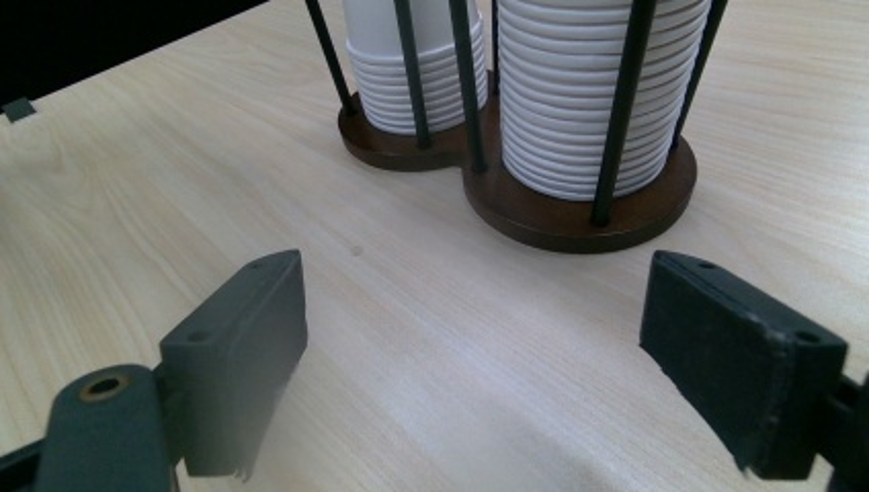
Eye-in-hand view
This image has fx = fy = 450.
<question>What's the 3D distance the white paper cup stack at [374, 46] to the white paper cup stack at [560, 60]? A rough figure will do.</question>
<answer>105 mm.</answer>
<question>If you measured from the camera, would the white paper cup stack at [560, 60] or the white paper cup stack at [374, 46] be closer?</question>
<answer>The white paper cup stack at [560, 60].</answer>
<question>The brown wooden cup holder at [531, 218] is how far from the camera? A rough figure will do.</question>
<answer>190 mm.</answer>
